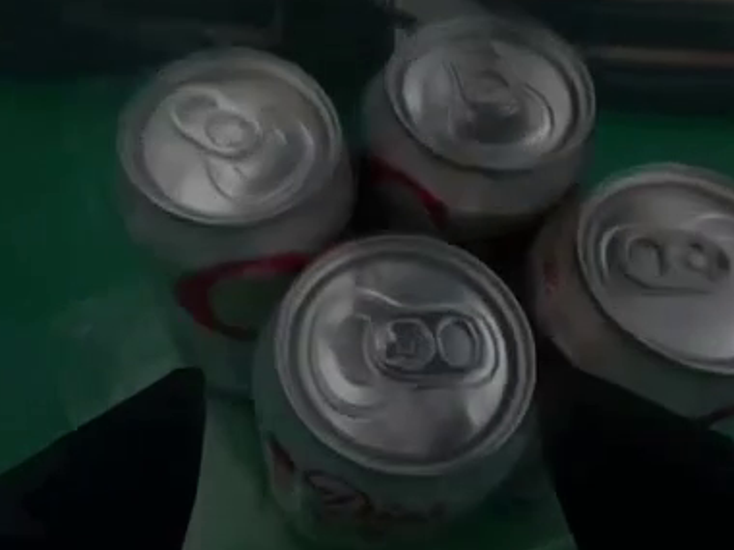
Length of the straight line joining the spot at <22, 319> and the spot at <350, 14>?
A: 192.6 centimetres B: 21.1 centimetres C: 44.0 centimetres D: 92.1 centimetres
-> B
Camera distance of the spot at <427, 439>?
A: 27.4 centimetres B: 131.7 centimetres C: 60.0 centimetres D: 12.5 centimetres
-> D
Camera distance of the spot at <661, 247>?
A: 15.2 centimetres B: 4.5 centimetres C: 8.3 centimetres D: 2.5 centimetres
-> A
The spot at <624, 201> from the spot at <599, 323>, distance?
A: 3.2 centimetres B: 1.9 centimetres
-> A
Estimate how far the spot at <661, 247> lies from the spot at <427, 439> in the physical scene.
A: 4.4 centimetres B: 2.6 centimetres C: 7.2 centimetres D: 1.6 centimetres
-> C
Depth of the spot at <599, 323> from the viewer?
A: 8.9 centimetres B: 14.3 centimetres
-> B
Which of the spot at <350, 14> and the spot at <234, 70> is at the greater distance from the camera?
A: the spot at <350, 14> B: the spot at <234, 70>
-> A
